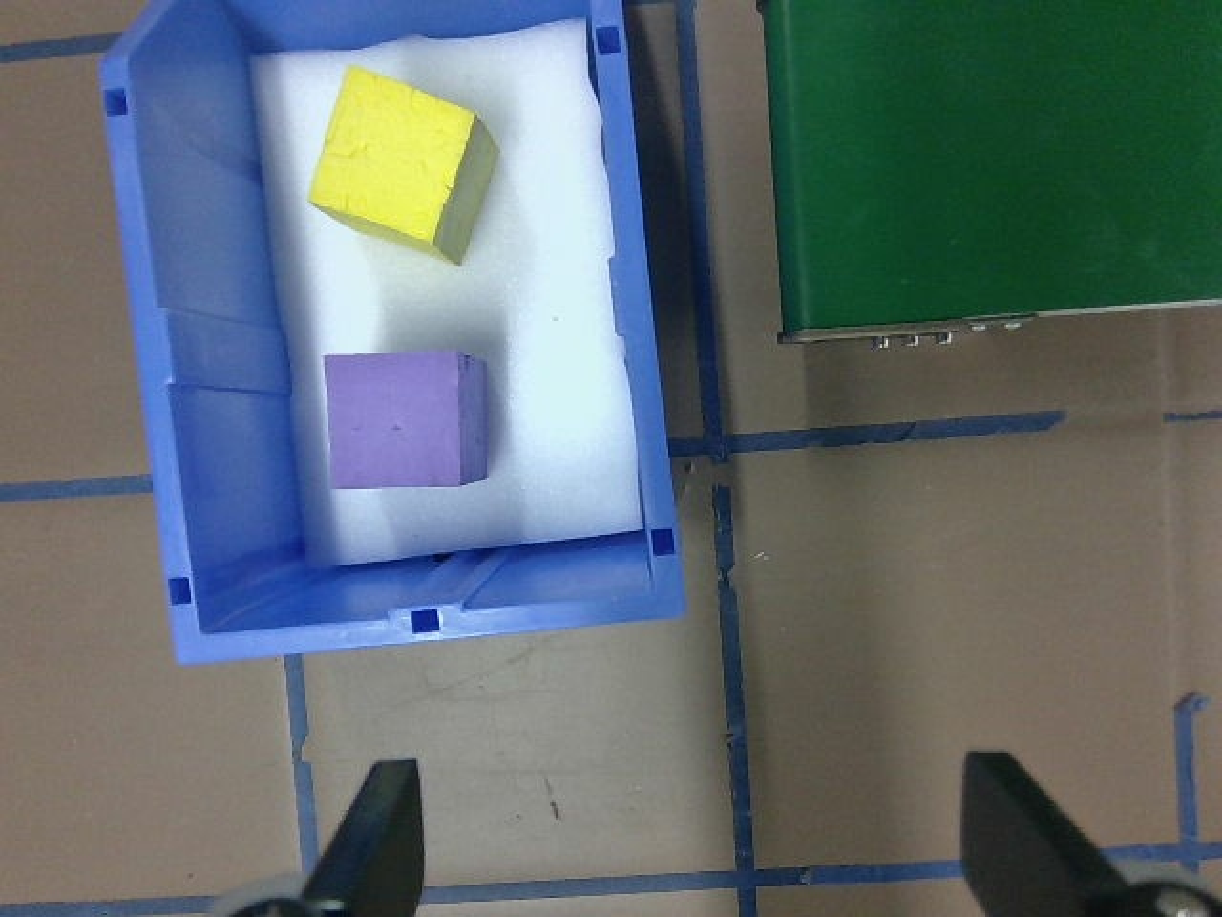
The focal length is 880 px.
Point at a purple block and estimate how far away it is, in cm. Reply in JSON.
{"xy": [405, 411], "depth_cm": 38.1}
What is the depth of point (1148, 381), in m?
0.46
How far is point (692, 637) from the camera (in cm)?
47.3
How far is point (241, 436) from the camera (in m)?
0.39
